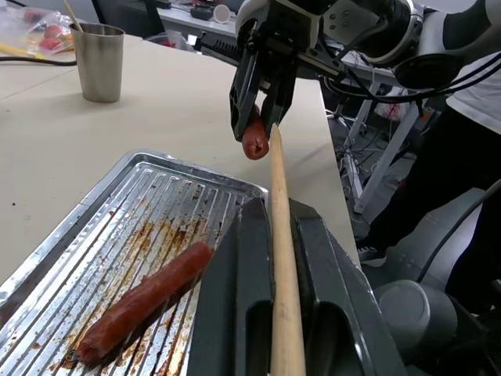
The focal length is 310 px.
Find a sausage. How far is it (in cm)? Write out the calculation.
Pixel: (143, 299)
Opposite edges: (77, 357), (206, 245)
Apparent span = sqrt((206 - 77)^2 + (357 - 245)^2) = 171 px
Actual span ≈ 9.6 cm
Depth = focal length * actual span / apparent span = 310 * 9.6 / 171 = 17.4 cm
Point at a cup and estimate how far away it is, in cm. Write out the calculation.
Pixel: (99, 45)
Opposite edges: (77, 63), (121, 63)
Apparent span = 121 - 77 = 44 px
Actual span ≈ 5.3 cm
Depth = focal length * actual span / apparent span = 310 * 5.3 / 44 = 37.3 cm
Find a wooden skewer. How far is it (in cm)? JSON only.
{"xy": [290, 313], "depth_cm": 5.8}
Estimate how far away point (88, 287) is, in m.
0.19
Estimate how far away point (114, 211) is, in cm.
24.3
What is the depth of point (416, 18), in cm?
30.3
